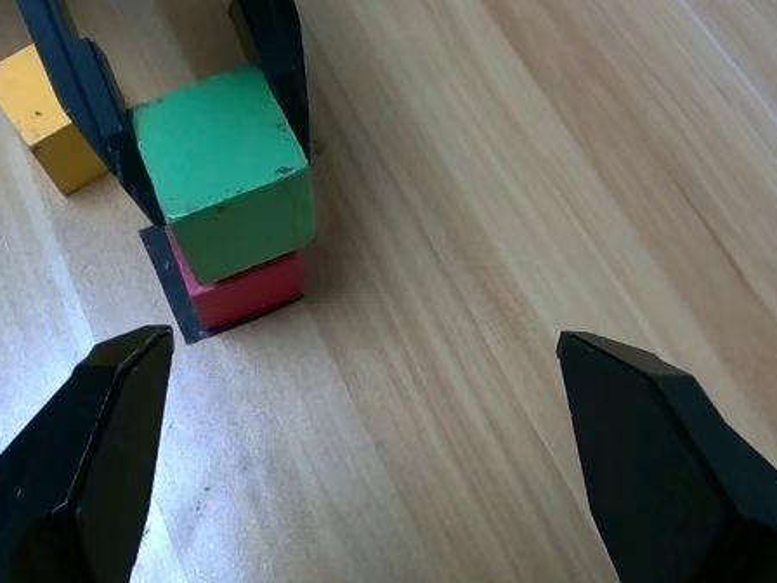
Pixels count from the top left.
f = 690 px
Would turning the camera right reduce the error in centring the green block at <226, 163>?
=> no
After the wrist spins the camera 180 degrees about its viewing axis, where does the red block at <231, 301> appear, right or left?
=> right
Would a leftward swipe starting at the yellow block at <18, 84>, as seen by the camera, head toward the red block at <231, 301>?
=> no
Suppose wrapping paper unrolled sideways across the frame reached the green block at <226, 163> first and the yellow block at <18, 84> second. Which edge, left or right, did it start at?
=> right
